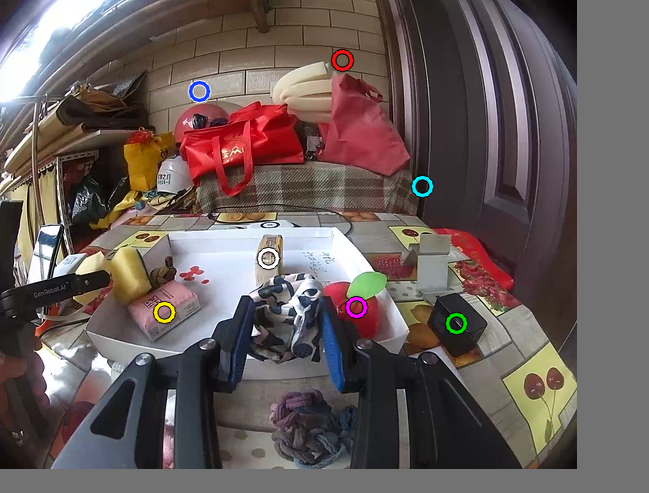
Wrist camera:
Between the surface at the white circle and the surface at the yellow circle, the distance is 126 mm.
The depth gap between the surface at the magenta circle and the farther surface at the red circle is 565 mm.
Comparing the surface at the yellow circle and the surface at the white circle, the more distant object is the surface at the white circle.
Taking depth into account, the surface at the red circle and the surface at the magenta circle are 1087 mm apart.
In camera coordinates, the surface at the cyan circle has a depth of 626 mm.
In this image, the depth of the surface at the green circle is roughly 162 mm.
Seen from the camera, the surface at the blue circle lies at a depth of 825 mm.
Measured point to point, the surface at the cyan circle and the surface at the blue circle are 1050 mm apart.
